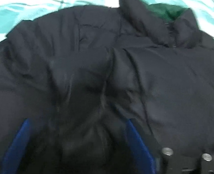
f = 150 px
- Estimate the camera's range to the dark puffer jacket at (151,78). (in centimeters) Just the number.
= 15.6
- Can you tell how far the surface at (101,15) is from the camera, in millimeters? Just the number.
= 229
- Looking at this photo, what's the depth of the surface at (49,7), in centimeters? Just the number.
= 25.4
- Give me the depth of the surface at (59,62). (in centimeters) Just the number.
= 13.6
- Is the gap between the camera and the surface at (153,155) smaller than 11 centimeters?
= yes
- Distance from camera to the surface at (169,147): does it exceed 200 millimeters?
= no
